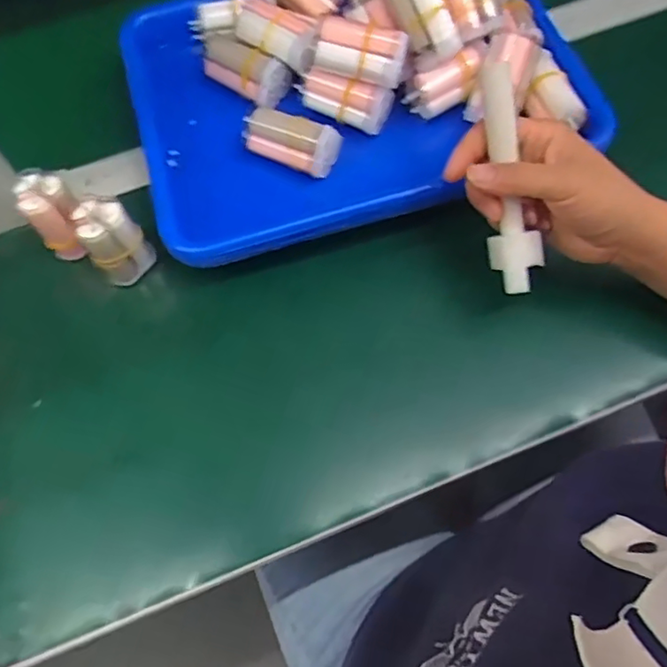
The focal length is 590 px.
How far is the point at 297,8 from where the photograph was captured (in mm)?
470

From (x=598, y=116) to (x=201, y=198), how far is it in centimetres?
28.8

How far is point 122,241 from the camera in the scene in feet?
1.300

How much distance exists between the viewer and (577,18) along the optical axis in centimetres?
51.9

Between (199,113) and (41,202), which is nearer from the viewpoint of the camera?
(41,202)

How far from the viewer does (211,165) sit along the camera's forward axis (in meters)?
0.452

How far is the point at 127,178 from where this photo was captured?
46.1 cm

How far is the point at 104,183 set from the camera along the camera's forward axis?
18.26 inches

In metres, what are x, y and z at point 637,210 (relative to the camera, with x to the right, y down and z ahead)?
(0.174, -0.071, 0.335)

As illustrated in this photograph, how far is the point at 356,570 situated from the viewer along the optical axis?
51.5 cm

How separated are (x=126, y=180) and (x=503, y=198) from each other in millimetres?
290

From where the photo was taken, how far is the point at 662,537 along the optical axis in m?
0.255

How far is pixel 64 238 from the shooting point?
0.408 metres

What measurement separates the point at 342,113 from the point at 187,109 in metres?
0.126

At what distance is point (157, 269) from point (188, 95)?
14.7 centimetres

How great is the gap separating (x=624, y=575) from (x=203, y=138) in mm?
403

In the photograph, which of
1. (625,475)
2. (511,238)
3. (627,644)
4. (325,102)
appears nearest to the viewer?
(627,644)

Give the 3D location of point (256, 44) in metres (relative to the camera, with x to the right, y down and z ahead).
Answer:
(-0.058, -0.219, 0.446)

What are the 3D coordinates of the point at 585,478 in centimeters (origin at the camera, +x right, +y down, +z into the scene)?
(13.5, 7.8, 31.5)

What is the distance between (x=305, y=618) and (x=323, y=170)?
0.370m

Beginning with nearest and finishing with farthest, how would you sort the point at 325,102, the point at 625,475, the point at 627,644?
the point at 627,644
the point at 625,475
the point at 325,102

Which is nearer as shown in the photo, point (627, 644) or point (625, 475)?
point (627, 644)

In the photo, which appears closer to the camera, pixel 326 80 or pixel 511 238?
pixel 511 238
